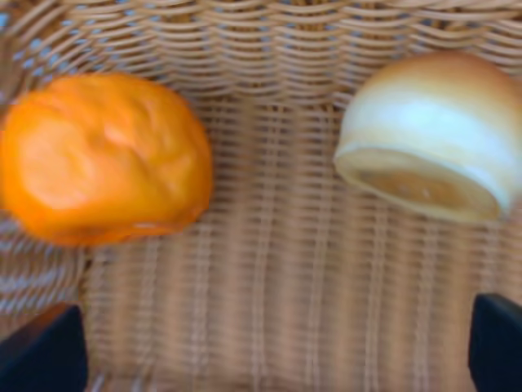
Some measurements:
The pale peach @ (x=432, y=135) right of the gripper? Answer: yes
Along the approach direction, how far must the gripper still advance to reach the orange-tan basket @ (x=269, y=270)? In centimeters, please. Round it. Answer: 9
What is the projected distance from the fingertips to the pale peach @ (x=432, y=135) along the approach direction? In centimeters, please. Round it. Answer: 6
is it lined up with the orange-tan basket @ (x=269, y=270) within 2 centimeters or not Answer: no
